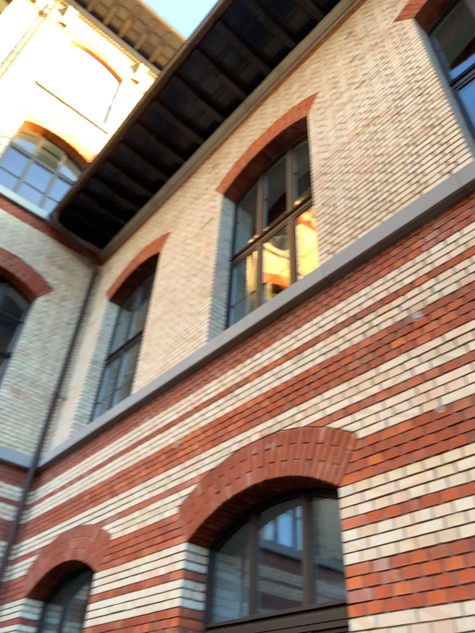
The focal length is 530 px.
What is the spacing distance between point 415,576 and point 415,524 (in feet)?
0.87

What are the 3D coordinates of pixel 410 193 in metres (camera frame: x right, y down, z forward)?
(1.45, -0.97, 4.39)

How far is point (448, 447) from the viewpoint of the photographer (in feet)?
9.99

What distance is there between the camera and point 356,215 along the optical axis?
15.7ft

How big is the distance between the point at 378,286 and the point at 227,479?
6.61 ft

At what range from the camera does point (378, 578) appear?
298cm

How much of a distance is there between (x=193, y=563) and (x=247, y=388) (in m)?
1.56

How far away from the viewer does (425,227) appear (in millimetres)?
4035

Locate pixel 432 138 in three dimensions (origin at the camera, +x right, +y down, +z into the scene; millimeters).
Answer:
(1656, -1448, 4453)

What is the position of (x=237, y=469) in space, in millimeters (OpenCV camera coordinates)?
(8, 1318, 4363)

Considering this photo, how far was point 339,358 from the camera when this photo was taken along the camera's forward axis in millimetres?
4109

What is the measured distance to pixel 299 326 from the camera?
469 cm

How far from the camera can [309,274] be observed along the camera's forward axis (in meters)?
4.88

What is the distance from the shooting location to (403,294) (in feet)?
12.8

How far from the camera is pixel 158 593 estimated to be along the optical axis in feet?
14.3

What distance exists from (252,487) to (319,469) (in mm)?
751
